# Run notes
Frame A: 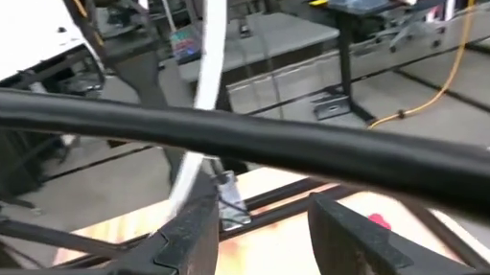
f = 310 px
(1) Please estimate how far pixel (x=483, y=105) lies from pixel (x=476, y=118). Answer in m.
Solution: Approximately 0.17 m.
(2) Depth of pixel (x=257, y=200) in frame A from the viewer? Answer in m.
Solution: 0.65 m or so.
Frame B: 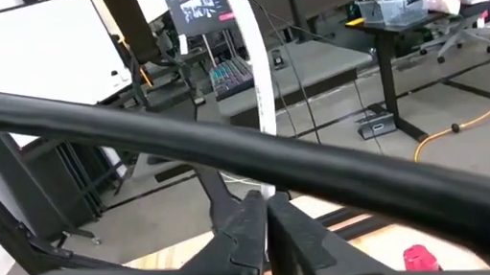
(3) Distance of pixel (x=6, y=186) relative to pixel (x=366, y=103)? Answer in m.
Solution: ~3.09 m
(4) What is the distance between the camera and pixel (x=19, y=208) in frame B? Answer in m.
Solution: About 2.43 m from the camera.
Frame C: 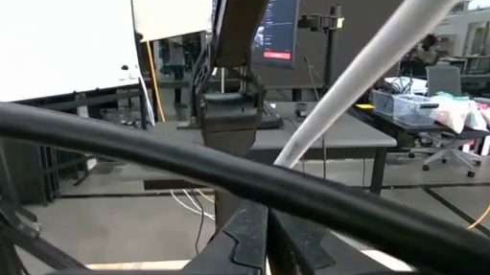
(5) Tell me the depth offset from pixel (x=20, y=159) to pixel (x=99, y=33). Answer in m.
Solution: 0.36 m more distance.
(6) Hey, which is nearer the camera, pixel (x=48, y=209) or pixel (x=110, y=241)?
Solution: Going with pixel (x=110, y=241).
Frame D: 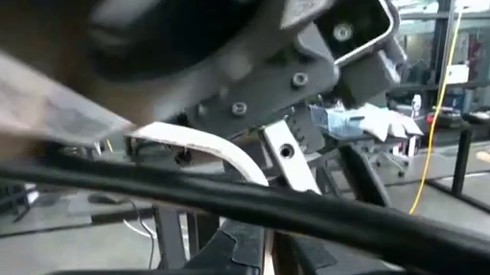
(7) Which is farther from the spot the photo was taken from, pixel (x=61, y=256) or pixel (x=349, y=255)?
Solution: Pixel (x=61, y=256).
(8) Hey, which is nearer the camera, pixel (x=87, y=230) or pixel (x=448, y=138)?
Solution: It looks like pixel (x=87, y=230) is nearer.
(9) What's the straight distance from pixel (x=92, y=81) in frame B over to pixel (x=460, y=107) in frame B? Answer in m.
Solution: About 2.99 m.
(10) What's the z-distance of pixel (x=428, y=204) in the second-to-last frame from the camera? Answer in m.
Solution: Somewhere near 2.53 m.
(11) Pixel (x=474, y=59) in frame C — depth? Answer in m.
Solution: It's 3.37 m away.
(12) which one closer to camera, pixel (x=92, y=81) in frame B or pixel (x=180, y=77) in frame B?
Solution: Pixel (x=180, y=77) in frame B, by the look of it.
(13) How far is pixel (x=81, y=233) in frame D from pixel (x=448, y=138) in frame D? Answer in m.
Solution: I get 4.10 m.
